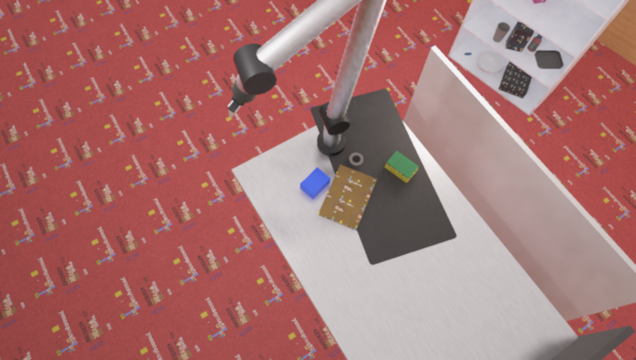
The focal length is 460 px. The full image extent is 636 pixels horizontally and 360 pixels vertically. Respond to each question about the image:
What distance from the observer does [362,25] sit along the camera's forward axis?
1.18 meters

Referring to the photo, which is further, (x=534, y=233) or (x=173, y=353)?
(x=173, y=353)

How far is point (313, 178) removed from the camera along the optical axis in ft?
5.43

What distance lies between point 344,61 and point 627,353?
220.9 centimetres

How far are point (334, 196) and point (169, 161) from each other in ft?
4.67

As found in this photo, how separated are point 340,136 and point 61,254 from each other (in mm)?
1723

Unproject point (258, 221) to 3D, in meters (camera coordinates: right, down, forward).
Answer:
(-0.335, 0.234, 2.586)

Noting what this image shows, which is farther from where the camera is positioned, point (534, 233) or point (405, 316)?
point (534, 233)

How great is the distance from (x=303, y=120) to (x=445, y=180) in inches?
52.87

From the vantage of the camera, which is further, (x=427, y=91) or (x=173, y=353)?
(x=173, y=353)

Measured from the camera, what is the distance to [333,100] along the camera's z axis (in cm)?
148.2

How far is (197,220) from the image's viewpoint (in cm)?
257.4

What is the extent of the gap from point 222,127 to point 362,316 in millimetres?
1709

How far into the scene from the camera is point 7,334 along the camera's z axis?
2.29 meters

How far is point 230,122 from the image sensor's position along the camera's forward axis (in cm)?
285.1

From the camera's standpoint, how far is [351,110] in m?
1.83

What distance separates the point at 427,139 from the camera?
2205 mm

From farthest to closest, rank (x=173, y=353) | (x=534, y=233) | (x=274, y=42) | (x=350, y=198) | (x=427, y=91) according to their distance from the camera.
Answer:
(x=173, y=353) > (x=427, y=91) > (x=534, y=233) > (x=350, y=198) > (x=274, y=42)

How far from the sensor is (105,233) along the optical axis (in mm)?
2523

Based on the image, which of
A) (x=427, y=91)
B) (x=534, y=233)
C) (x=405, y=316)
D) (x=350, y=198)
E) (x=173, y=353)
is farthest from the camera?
(x=173, y=353)

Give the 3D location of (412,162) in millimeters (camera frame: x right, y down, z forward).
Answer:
(348, -65, 1700)

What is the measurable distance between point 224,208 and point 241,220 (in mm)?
124

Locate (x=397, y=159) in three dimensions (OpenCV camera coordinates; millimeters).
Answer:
(296, -76, 1703)
